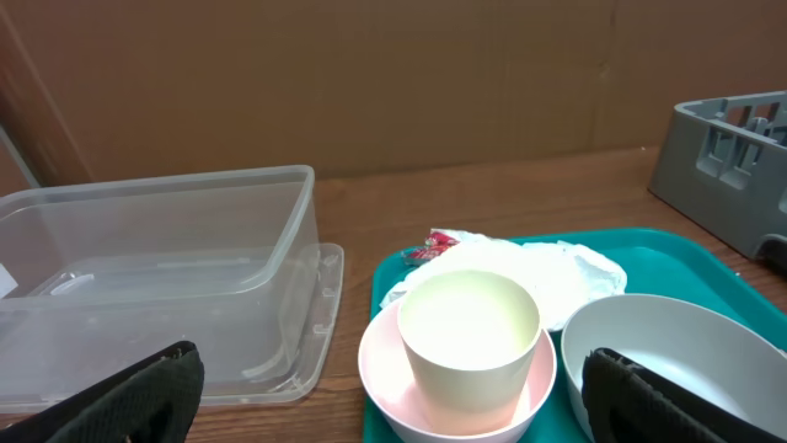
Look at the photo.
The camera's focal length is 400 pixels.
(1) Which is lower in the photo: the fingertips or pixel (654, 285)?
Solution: The fingertips.
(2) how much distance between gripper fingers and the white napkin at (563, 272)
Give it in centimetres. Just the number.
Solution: 29
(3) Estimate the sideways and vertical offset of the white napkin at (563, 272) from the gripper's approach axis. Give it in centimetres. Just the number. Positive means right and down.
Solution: 14, 12
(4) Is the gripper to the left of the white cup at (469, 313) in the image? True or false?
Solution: True.
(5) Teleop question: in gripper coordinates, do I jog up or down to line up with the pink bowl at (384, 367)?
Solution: down
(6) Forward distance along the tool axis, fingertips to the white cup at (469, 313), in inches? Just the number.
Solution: 5
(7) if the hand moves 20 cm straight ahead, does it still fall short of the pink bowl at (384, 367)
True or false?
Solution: False.
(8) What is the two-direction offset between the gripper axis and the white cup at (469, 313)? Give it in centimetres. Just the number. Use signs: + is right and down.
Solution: 4, 8
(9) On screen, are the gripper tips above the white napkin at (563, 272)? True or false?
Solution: False.
